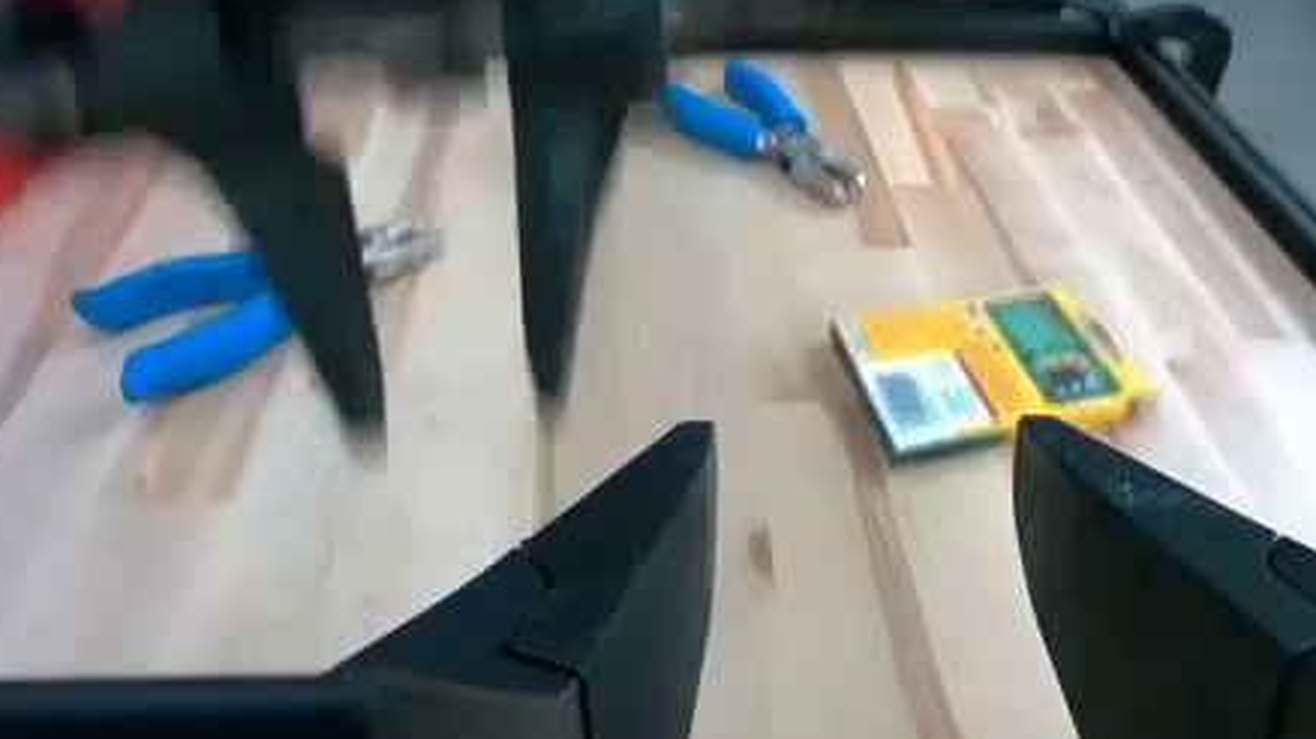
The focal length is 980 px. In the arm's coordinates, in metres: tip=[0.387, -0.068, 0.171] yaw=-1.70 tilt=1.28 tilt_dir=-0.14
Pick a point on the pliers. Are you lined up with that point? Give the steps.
Pliers: at (767, 133)
Going straight down, the gripper lands: below the image
Gap right in the image ≈ -0.019 m
Gap up in the image ≈ 0.390 m
Image right, in the arm's axes = (cos(yaw), sin(yaw)) = (cos(-1.70), sin(-1.70)) = (-0.129, -0.992)
Image up, in the arm's axes = (-sin(yaw), cos(yaw)) = (0.992, -0.129)
Move = gap right * image right + gap up * image up = -0.019 * (-0.129, -0.992) + 0.390 * (0.992, -0.129) = (0.389, -0.031) m
Goal = tip + move = (0.387, -0.068) + (0.389, -0.031) = (0.776, -0.099) m
Length of the move = sqrt(0.389^2 + (-0.031)^2) = 0.390 m
Lined up (within 0.02 m)? 0.390 >= 0.02, so no
